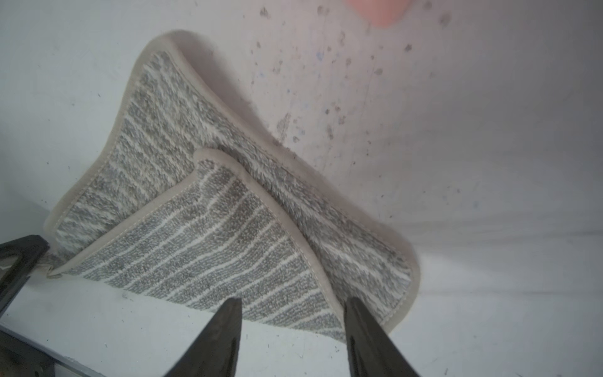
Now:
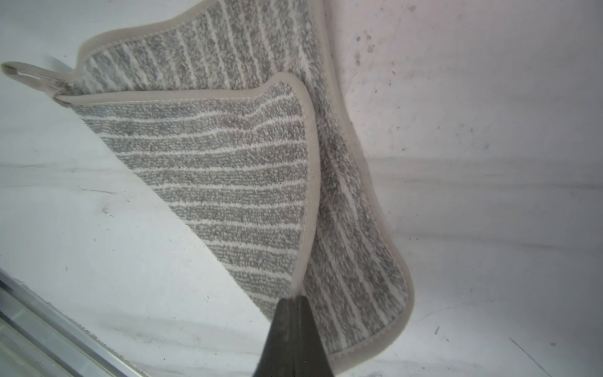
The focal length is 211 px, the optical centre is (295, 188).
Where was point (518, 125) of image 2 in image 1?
[507, 180]
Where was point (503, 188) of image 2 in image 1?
[496, 243]
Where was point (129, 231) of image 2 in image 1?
[150, 311]
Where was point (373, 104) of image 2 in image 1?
[353, 176]
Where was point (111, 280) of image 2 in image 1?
[147, 351]
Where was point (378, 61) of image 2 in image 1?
[352, 132]
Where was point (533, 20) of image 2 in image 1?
[514, 67]
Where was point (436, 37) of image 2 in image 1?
[409, 99]
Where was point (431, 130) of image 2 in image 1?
[417, 195]
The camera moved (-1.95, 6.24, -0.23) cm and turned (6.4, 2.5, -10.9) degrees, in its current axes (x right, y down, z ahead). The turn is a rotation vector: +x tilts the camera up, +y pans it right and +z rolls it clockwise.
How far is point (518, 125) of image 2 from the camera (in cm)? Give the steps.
In image 1: (507, 180)
Lens distortion: small
With the camera's turn undone = (507, 180) rotated by (-6.4, -2.5, 10.9) degrees = (487, 242)
Shift in y = 242 − 125 = 117 px
Pixels from centre = 242 − 188 = 54 px
Depth = (focal length × move down − pixels from centre × move ahead) ÷ shift = (211 × 6.24 − 54 × (-0.23)) ÷ 117 = (1316.64 − (-12.42)) ÷ 117 = 1329.06 ÷ 117 = 11.4 cm
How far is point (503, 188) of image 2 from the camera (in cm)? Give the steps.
In image 1: (496, 243)
Lens distortion: small
With the camera's turn undone = (496, 243) rotated by (-6.4, -2.5, 10.9) degrees = (472, 303)
Shift in y = 303 − 188 = 115 px
Pixels from centre = 303 − 188 = 115 px
Depth = (focal length × move down − pixels from centre × move ahead) ÷ shift = (211 × 6.24 − 115 × (-0.23)) ÷ 115 = (1316.64 − (-26.45)) ÷ 115 = 1343.09 ÷ 115 = 11.7 cm
